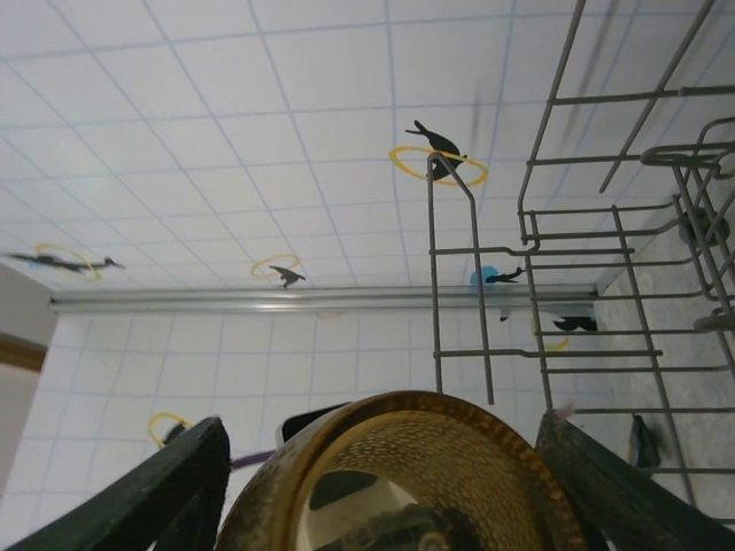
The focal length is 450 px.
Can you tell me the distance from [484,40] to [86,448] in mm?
830

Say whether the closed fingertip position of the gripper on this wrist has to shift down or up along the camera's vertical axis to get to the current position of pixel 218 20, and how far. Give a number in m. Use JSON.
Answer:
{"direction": "up", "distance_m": 0.219}

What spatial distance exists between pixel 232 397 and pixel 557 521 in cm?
73.3

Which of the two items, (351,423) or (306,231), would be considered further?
(306,231)

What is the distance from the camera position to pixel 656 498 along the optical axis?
0.195ft

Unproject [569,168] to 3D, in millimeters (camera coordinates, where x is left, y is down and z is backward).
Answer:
(-201, -110, -456)

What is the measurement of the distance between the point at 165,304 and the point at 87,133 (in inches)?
16.54

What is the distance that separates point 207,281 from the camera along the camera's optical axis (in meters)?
0.765

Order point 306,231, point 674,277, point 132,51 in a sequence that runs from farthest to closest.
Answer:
point 306,231 → point 674,277 → point 132,51

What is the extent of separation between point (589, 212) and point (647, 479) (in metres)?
0.498

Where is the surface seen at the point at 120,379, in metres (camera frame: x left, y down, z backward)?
(0.440, 0.180, -0.778)

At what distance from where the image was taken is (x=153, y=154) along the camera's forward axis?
46.2 cm

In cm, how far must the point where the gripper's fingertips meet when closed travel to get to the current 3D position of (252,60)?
34.1

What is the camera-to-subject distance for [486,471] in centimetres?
9.2

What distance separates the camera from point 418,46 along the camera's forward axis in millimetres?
334

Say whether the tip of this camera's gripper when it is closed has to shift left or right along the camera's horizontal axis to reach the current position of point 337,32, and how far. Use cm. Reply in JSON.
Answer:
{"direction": "left", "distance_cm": 2.8}

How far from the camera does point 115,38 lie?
0.337 meters

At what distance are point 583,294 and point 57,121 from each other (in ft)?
2.379

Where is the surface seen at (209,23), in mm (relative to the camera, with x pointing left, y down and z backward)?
(118, -183, -323)

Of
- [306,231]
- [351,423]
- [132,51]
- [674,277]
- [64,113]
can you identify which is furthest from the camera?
[306,231]

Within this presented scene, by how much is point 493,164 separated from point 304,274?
0.373 metres

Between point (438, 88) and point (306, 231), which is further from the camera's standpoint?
point (306, 231)

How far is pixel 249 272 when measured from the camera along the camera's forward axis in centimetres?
72.4

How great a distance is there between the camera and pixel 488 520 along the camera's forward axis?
0.093 m

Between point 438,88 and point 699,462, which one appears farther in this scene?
point 699,462

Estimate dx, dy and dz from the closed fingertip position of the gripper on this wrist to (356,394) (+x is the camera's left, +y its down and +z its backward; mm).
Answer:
(27, 156, -631)

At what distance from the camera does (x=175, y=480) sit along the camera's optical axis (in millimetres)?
71
